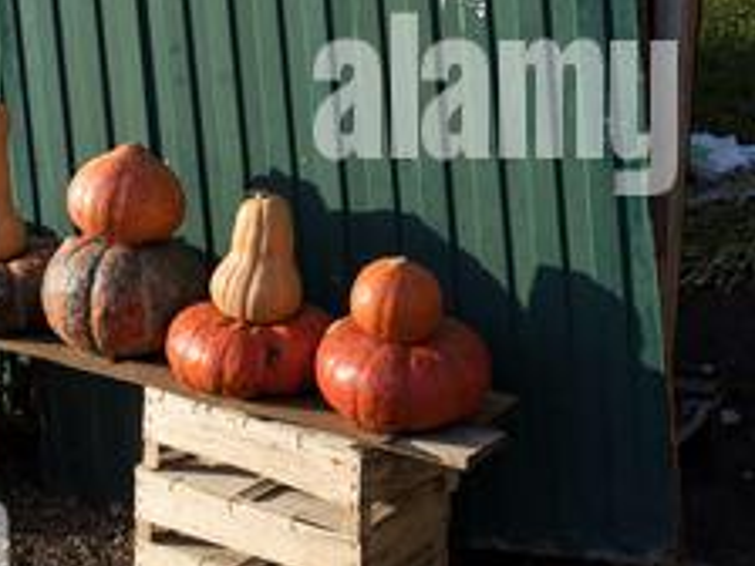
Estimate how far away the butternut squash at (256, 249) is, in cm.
392.6
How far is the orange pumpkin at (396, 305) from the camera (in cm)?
371.1
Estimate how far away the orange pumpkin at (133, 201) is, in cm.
418.0
